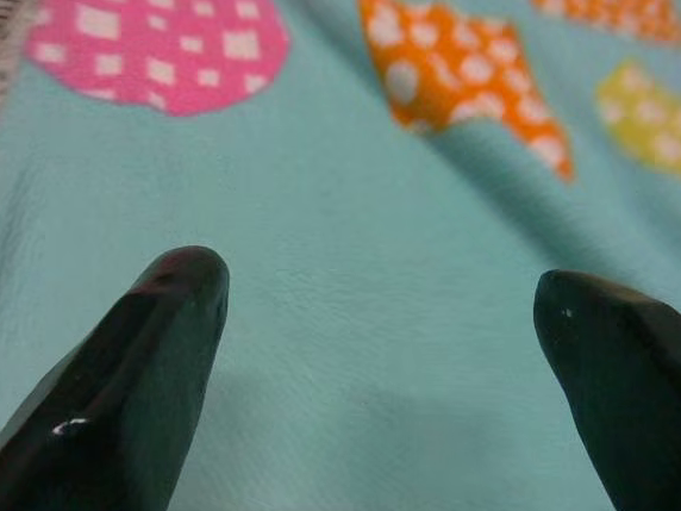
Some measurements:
Distance from camera: which is greater, the spot at (370, 391) or the spot at (268, 157)? -> the spot at (268, 157)
Pick the farther one: the spot at (482, 391) or the spot at (285, 103). -> the spot at (285, 103)
farther from camera: the spot at (304, 95) or the spot at (117, 125)? -> the spot at (304, 95)
So how far away from us is the spot at (592, 260) in this picture? -> 21.6 centimeters
How long would a straight line from the spot at (285, 103) to the spot at (370, 391) be? -> 13.7 centimeters
Measure how far the spot at (268, 157) and the spot at (117, 125) are from each other. -> 6.2 centimeters
How much is the distance from the spot at (592, 260) to the spot at (482, 391)? -> 8.9 centimeters
